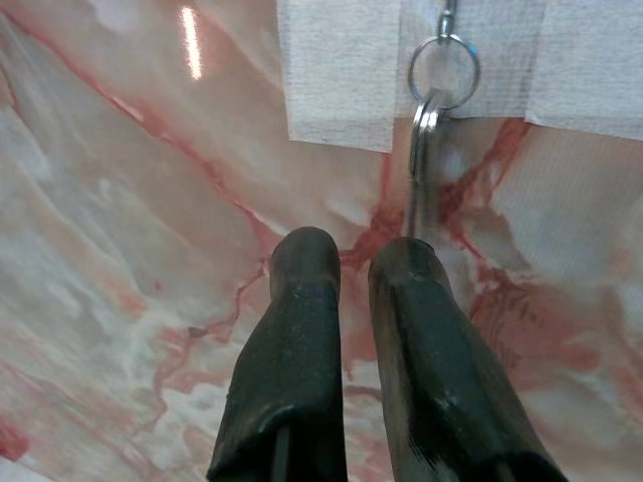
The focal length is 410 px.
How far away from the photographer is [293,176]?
0.459 feet

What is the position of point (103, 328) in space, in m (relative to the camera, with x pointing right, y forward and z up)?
(-0.138, 0.253, -0.057)

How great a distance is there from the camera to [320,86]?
4.64 inches

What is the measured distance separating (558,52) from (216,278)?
0.500 ft

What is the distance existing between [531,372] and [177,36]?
17.2cm

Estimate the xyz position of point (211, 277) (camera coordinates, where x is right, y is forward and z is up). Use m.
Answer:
(-0.052, 0.188, -0.018)

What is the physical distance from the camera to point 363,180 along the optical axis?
5.16 inches

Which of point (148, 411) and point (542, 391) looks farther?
point (148, 411)

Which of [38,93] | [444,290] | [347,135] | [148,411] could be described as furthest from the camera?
[148,411]

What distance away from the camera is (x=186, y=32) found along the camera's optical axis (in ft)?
0.405

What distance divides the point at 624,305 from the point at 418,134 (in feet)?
0.281

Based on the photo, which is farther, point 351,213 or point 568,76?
point 351,213

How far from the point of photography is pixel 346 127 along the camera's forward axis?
0.401ft

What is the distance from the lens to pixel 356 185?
0.133m

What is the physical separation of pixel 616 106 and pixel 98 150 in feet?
0.576

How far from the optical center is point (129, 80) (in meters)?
0.141

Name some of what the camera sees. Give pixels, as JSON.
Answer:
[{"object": "ring", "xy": [444, 71]}]

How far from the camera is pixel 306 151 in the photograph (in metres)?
0.132
